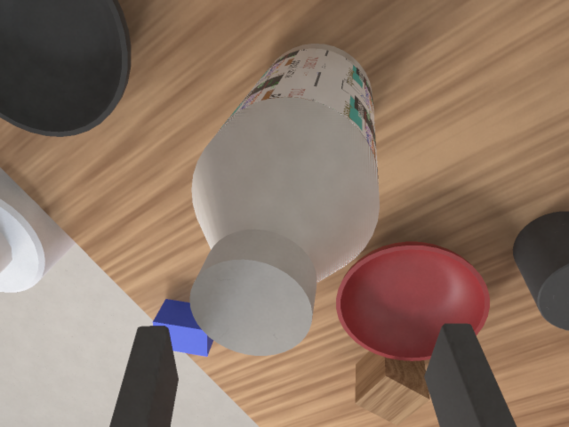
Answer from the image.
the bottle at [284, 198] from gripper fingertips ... 4.1cm
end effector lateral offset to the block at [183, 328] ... 7.4cm to the left
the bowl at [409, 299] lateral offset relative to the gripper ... 8.4cm to the right
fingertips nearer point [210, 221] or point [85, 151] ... Point [210, 221]
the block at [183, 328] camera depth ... 33.0cm
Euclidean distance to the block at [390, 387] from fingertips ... 21.9cm
